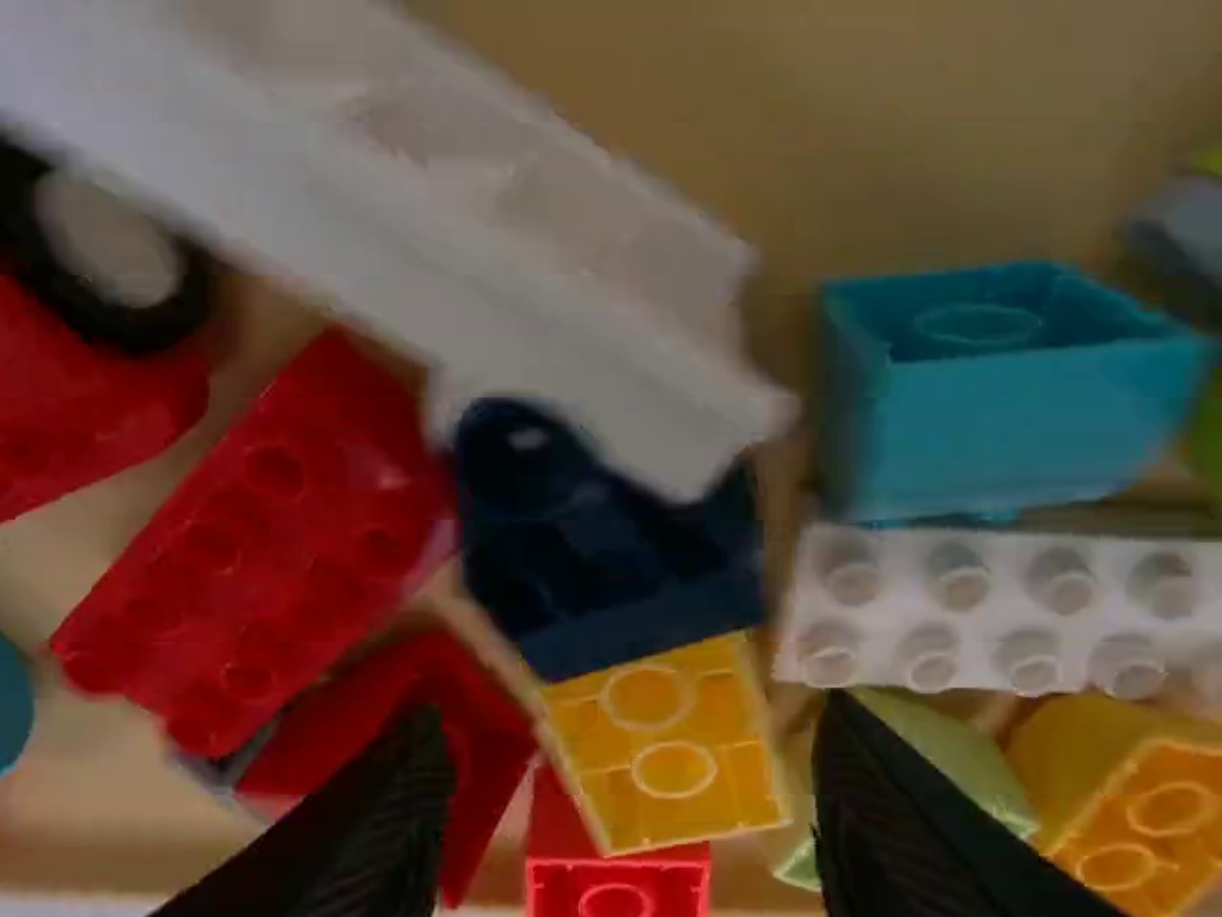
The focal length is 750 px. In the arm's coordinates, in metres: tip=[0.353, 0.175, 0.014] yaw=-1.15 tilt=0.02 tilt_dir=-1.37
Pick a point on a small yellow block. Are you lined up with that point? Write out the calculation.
Small yellow block: at (657, 738)
Going straight down, the gripper lands at: (629, 670)
Gap right in the image ~ 0.004 m
Gap up in the image ~ -0.014 m
Image right, in the arm's axes = (cos(yaw), sin(yaw)) = (cos(-1.15), sin(-1.15)) = (0.408, -0.913)
Image up, in the arm's axes = (-sin(yaw), cos(yaw)) = (0.913, 0.408)
Move = gap right * image right + gap up * image up = 0.004 * (0.408, -0.913) + (-0.014) * (0.913, 0.408) = (-0.011, -0.009) m
Target = tip + move = (0.353, 0.175) + (-0.011, -0.009) = (0.342, 0.166) m
Length of the move = sqrt((-0.011)**2 + (-0.009)**2) = 0.014 m
Lined up (within 0.02 m)? 0.014 < 0.02, so yes
